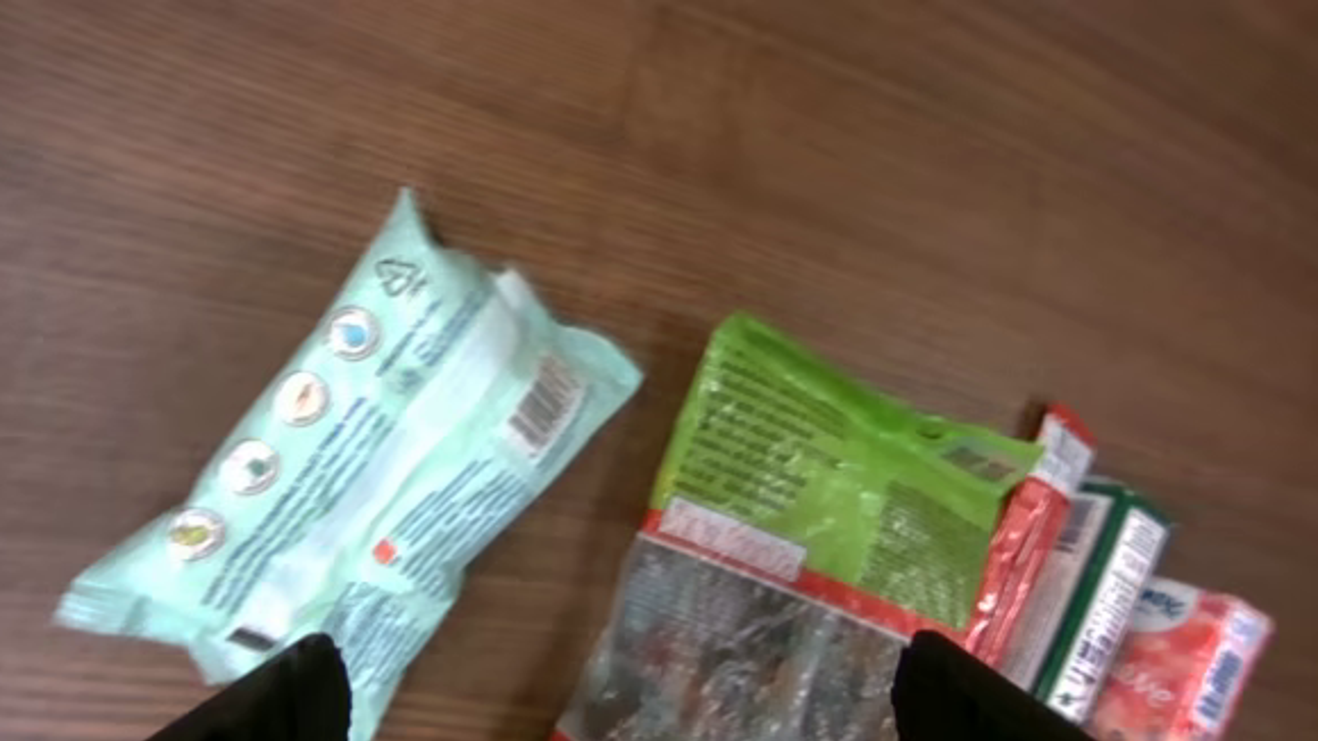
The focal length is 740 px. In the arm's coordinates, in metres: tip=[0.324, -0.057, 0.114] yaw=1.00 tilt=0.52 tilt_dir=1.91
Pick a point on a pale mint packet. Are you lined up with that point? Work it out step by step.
Pale mint packet: at (439, 396)
Where the gripper would land: (493, 524)
Error right in the image ≈ -0.014 m
Error up in the image ≈ 0.033 m
Image right, in the arm's axes = (cos(yaw), sin(yaw)) = (cos(1.00), sin(1.00)) = (0.540, 0.841)
Image up, in the arm's axes = (-sin(yaw), cos(yaw)) = (-0.841, 0.540)
Move = error right * image right + error up * image up = -0.014 * (0.540, 0.841) + 0.033 * (-0.841, 0.540) = (-0.035, 0.006) m
Target = tip + move = (0.324, -0.057) + (-0.035, 0.006) = (0.289, -0.051) m
Length of the move = sqrt((-0.035)^2 + 0.006^2) = 0.036 m
Lined up (within 0.02 m)? 0.036 >= 0.02, so no
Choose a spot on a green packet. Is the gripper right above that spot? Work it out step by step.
Green packet: at (810, 553)
Where the gripper would land: (493, 524)
Error right in the image ≈ 0.103 m
Error up in the image ≈ -0.018 m
Image right, in the arm's axes = (cos(yaw), sin(yaw)) = (cos(1.00), sin(1.00)) = (0.540, 0.841)
Image up, in the arm's axes = (-sin(yaw), cos(yaw)) = (-0.841, 0.540)
Move = error right * image right + error up * image up = 0.103 * (0.540, 0.841) + (-0.018) * (-0.841, 0.540) = (0.071, 0.077) m
Target = tip + move = (0.324, -0.057) + (0.071, 0.077) = (0.395, 0.020) m
Length of the move = sqrt(0.071^2 + 0.077^2) = 0.105 m
Lined up (within 0.02 m)? 0.105 >= 0.02, so no
